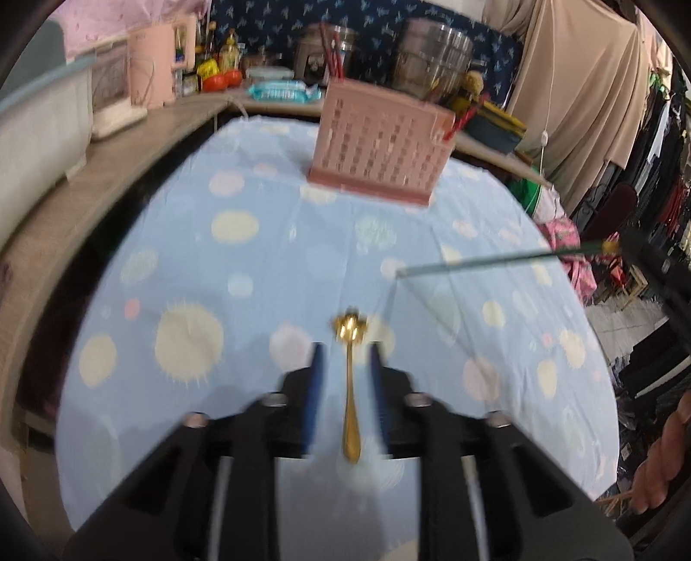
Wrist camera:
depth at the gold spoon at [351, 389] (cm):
18.1
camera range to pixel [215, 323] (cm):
19.2
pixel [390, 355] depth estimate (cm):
21.1
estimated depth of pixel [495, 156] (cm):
69.0
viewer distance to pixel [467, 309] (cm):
26.2
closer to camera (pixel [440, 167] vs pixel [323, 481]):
pixel [323, 481]
